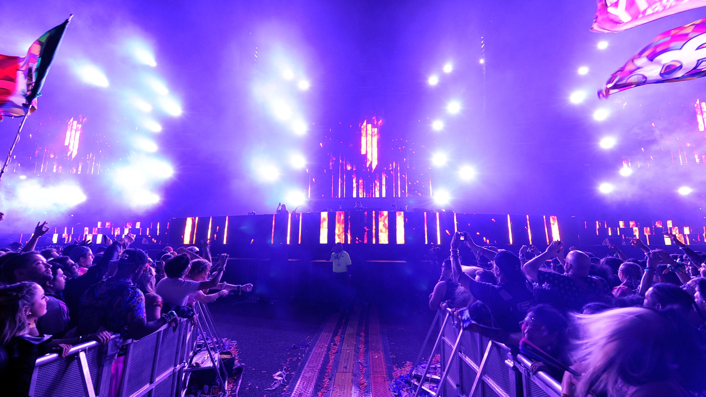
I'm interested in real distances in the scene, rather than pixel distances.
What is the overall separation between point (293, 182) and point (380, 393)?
18.1m

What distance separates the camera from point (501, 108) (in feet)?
60.8

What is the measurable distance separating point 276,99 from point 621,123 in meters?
22.1

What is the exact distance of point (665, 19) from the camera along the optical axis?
14.3 m

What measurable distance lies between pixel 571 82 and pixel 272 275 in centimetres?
1968

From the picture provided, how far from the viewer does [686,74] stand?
4211 millimetres

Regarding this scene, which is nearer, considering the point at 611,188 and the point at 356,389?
the point at 356,389

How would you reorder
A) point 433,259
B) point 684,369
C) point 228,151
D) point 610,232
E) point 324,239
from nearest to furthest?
point 684,369
point 433,259
point 324,239
point 610,232
point 228,151

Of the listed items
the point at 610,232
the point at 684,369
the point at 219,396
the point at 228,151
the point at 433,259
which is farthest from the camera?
the point at 228,151

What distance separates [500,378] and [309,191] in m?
18.7

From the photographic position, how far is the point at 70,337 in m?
2.63

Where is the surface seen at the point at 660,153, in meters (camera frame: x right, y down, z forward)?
(18.26, -2.69, 16.72)

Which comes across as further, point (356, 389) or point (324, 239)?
point (324, 239)

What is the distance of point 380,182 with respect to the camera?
19.5 meters

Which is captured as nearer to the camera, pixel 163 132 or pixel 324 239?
pixel 324 239

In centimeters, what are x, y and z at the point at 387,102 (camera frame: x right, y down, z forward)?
(242, -675, 1972)

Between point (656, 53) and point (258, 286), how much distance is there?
12.9m

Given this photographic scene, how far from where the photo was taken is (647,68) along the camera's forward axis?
183 inches

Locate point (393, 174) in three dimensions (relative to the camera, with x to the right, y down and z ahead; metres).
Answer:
(2.82, -1.65, 19.66)

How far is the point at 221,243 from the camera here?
14242mm

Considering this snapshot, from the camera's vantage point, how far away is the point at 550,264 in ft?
29.8

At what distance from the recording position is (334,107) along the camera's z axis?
2023cm

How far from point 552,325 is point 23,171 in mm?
34208
